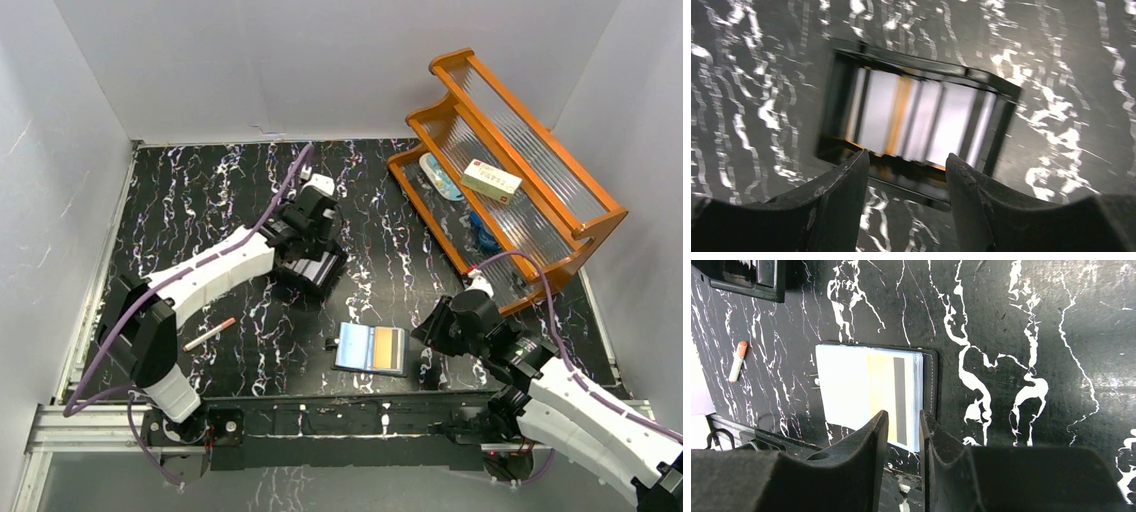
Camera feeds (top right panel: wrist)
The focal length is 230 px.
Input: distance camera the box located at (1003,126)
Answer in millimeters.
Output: 217 millimeters or so.
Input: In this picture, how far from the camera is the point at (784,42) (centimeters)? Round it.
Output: 29 centimeters, roughly.
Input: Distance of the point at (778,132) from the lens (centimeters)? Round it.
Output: The camera is 31 centimeters from the point at (778,132).
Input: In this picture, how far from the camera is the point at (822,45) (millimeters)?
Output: Approximately 280 millimeters.
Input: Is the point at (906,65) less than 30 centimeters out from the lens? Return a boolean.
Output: True
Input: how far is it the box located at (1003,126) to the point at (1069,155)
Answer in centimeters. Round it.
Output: Approximately 9 centimeters.
